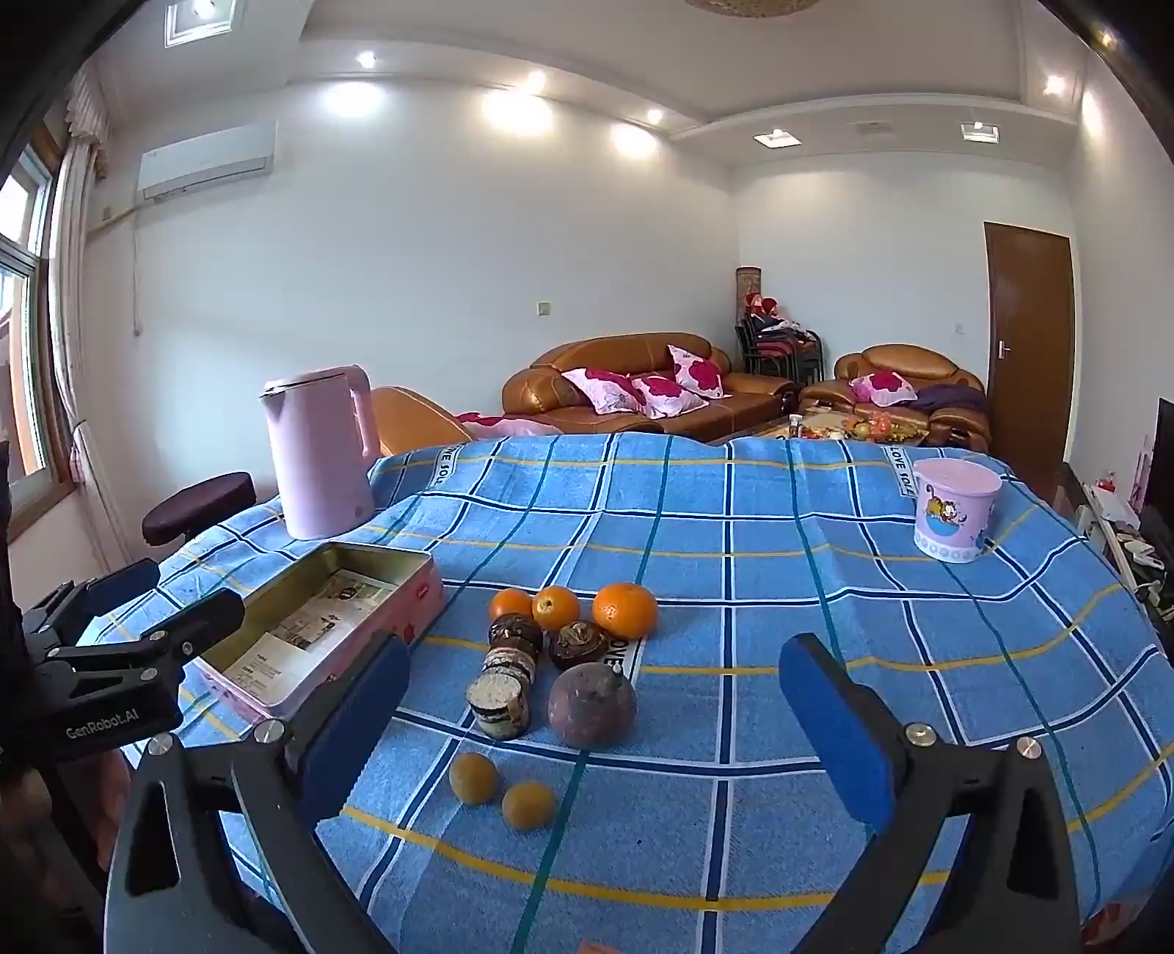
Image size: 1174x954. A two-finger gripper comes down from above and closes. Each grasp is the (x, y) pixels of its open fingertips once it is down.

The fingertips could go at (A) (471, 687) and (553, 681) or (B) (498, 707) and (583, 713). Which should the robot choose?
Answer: A

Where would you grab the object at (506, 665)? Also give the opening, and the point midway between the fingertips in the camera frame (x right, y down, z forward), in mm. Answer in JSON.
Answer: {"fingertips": [[466, 675], [565, 684]], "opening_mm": 68, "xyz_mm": [-50, 113, 272]}

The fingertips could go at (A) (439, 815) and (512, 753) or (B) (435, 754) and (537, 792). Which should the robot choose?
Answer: A

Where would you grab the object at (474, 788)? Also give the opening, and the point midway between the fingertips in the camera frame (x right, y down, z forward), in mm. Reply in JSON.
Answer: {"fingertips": [[437, 799], [517, 767]], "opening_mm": 48, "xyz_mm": [-61, 148, 201]}

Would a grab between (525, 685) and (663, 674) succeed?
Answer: No

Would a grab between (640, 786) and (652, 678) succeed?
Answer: No

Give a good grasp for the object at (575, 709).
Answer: [[533, 727], [655, 713]]

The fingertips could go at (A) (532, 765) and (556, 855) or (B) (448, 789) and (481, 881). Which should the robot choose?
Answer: A

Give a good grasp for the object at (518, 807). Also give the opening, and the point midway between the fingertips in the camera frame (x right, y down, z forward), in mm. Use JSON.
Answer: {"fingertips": [[521, 778], [542, 845]], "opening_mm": 43, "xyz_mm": [-30, 152, 186]}

